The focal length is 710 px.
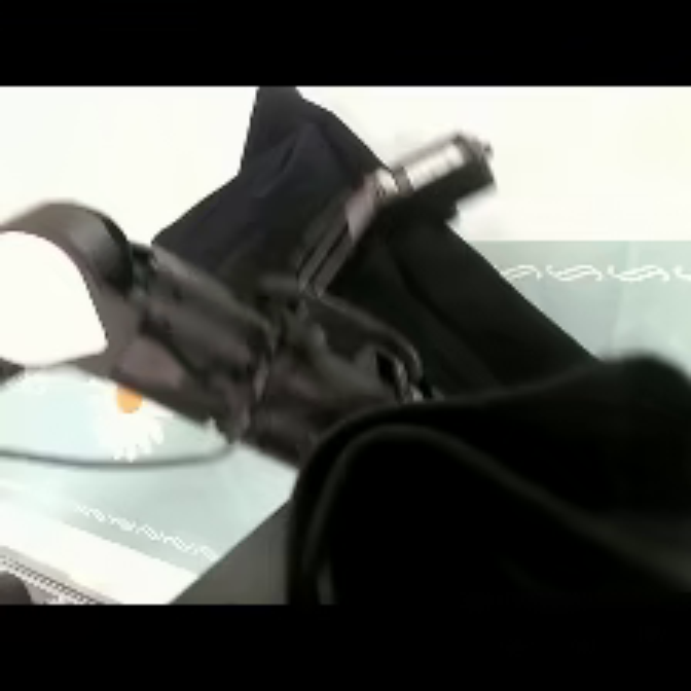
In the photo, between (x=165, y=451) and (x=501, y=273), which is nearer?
(x=501, y=273)

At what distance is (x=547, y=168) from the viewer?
429 millimetres

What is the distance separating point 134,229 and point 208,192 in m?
0.097

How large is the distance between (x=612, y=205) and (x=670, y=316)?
0.241 ft

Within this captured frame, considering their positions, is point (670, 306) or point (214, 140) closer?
point (670, 306)

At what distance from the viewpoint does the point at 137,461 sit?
2.066 ft

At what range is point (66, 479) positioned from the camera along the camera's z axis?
0.688 meters

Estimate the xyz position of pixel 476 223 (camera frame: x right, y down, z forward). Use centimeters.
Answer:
(11.3, -10.3, 45.3)

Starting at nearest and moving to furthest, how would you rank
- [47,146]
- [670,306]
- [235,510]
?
1. [670,306]
2. [235,510]
3. [47,146]

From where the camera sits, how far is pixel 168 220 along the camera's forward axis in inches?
25.20

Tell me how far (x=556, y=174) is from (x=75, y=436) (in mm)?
487

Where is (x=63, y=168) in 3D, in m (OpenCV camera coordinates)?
(-0.250, -0.228, 0.747)

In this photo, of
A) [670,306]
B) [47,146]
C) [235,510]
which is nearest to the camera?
[670,306]

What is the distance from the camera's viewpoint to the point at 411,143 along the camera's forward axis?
0.488m

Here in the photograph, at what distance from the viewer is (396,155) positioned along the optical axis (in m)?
0.494

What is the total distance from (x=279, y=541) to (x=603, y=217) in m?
0.332

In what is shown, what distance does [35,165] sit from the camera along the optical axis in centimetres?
77.9

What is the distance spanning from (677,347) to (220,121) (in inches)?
16.34

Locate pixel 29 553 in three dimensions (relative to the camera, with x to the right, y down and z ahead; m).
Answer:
(-0.272, 0.171, 0.711)

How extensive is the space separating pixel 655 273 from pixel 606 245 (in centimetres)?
3.2

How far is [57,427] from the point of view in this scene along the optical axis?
70.4 cm

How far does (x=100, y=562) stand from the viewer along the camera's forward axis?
0.648 metres

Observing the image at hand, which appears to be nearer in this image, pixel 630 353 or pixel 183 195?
pixel 630 353
